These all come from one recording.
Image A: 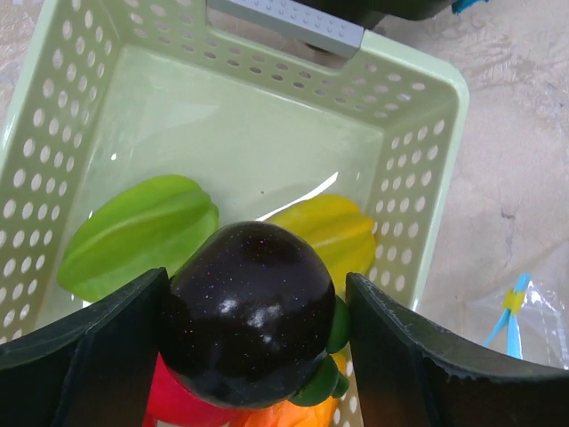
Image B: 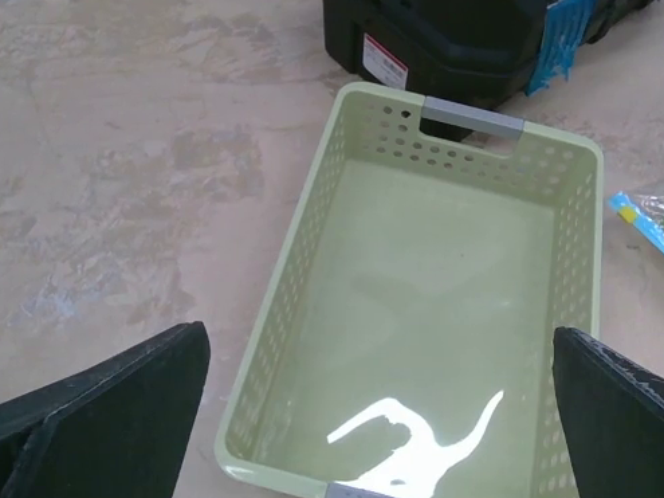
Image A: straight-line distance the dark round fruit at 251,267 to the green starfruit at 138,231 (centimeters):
11
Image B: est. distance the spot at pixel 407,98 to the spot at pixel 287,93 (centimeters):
15
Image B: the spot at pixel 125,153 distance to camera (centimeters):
52
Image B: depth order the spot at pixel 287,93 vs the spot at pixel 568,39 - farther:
spot at pixel 287,93
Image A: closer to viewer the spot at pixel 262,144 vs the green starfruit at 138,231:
green starfruit at 138,231
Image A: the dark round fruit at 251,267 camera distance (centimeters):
11
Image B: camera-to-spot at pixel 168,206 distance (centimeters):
49
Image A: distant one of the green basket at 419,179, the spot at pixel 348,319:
green basket at 419,179
